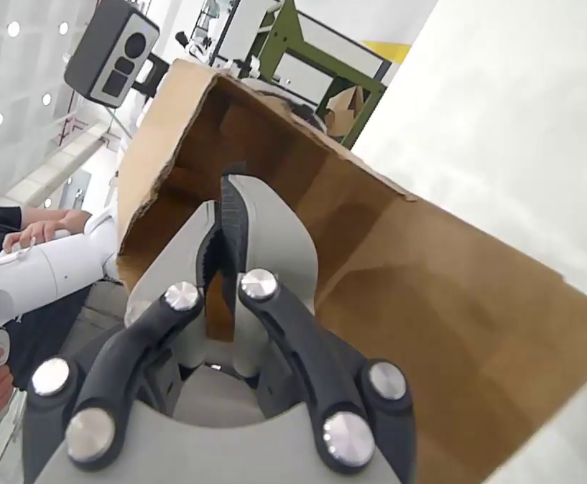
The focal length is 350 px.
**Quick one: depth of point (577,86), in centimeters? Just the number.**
28.8

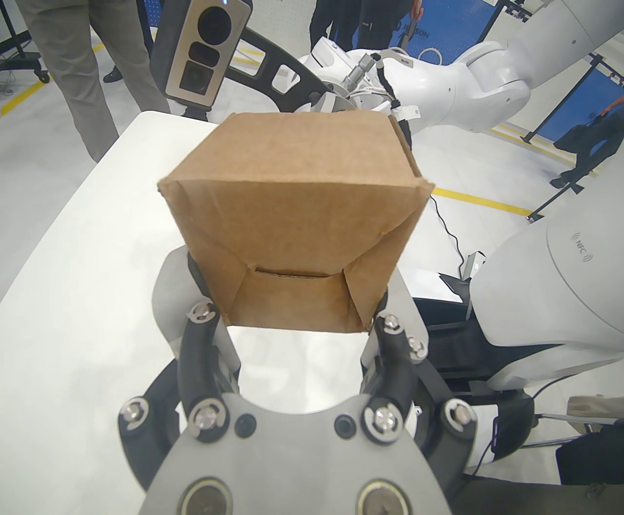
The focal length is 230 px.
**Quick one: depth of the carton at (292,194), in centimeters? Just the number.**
6.9

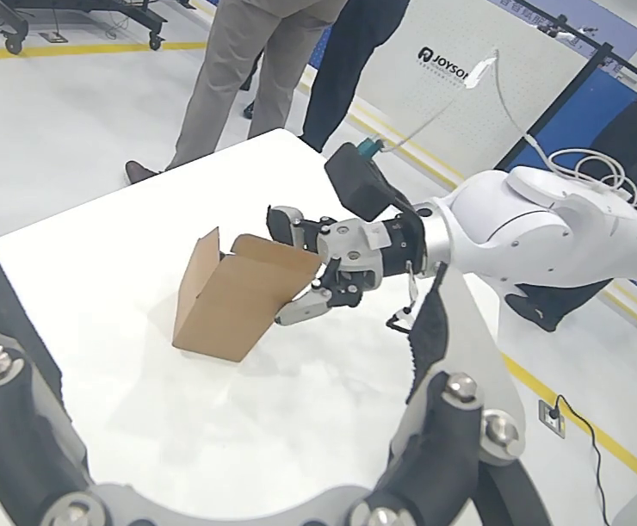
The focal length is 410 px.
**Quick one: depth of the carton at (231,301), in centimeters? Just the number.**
38.2

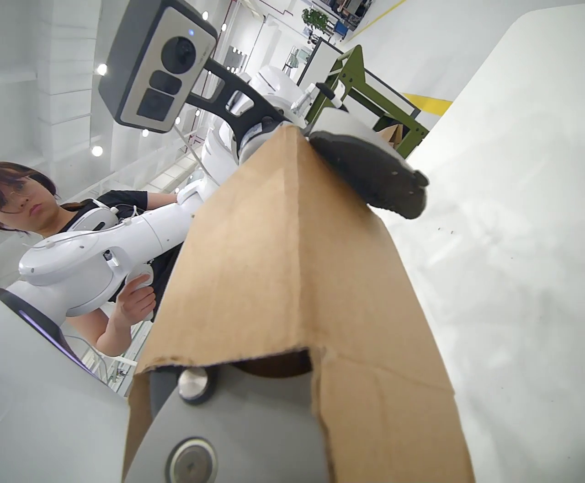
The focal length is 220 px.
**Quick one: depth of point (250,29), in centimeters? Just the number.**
417.7

